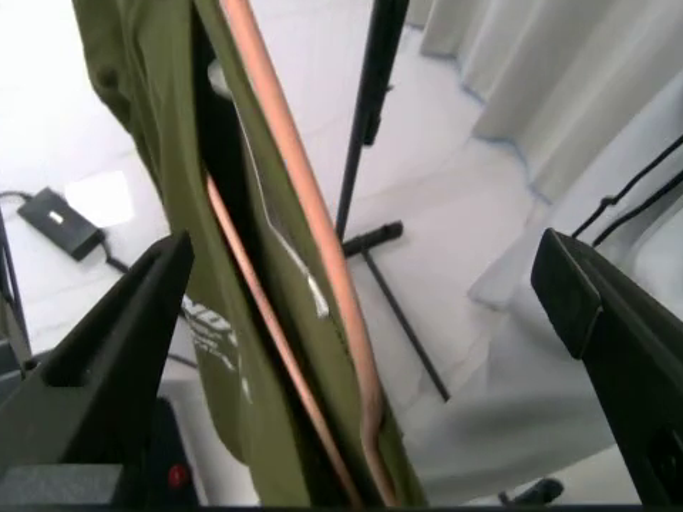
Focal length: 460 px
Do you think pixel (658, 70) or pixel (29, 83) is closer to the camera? pixel (658, 70)
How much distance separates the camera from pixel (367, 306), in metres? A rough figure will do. 1.2 metres
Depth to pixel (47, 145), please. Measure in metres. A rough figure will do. 1.3 metres
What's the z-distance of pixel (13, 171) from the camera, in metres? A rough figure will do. 1.2 metres
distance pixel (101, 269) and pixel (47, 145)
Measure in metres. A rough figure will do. 0.4 metres
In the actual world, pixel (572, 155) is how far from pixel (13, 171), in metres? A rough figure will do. 1.5 metres
